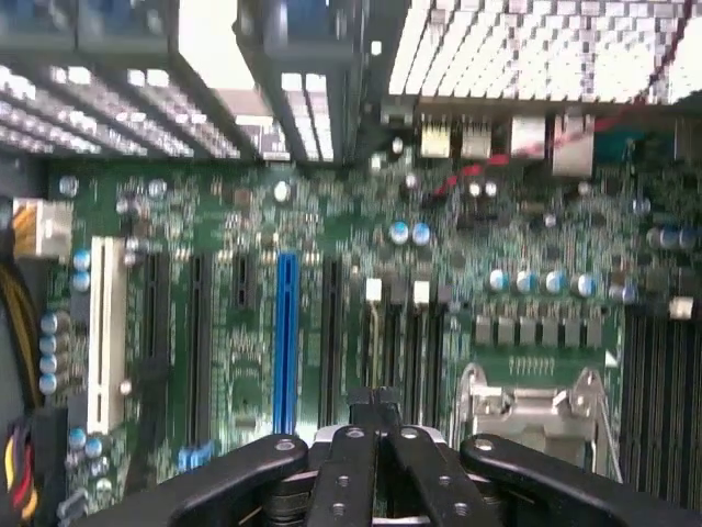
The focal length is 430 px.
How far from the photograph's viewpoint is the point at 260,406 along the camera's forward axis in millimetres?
204

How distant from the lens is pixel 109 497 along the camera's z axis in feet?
0.669

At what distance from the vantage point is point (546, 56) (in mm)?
130

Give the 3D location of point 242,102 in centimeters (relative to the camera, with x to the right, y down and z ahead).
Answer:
(-3.2, -4.9, 12.7)

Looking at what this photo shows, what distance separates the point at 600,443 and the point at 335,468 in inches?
6.76

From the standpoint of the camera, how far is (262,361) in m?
0.204

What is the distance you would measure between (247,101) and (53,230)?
0.392 feet

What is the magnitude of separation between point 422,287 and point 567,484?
0.107 m

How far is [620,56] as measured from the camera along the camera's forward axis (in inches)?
5.01

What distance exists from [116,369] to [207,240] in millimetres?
71

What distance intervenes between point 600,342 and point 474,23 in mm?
156

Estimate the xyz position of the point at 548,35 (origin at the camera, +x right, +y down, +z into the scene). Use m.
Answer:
(0.054, -0.064, 0.117)

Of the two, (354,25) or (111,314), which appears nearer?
(354,25)

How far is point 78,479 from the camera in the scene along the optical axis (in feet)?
0.666

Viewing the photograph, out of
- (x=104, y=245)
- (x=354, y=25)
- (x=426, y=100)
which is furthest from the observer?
(x=104, y=245)

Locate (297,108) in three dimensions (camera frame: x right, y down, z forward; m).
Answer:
(-0.016, -0.049, 0.131)

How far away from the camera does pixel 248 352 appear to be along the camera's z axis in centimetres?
20.3

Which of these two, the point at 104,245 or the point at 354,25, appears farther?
the point at 104,245

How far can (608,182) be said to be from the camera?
0.204 m

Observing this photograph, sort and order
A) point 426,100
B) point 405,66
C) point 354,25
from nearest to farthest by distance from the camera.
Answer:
point 354,25
point 405,66
point 426,100

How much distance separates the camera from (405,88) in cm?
16.0

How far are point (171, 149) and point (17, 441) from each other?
0.136 meters
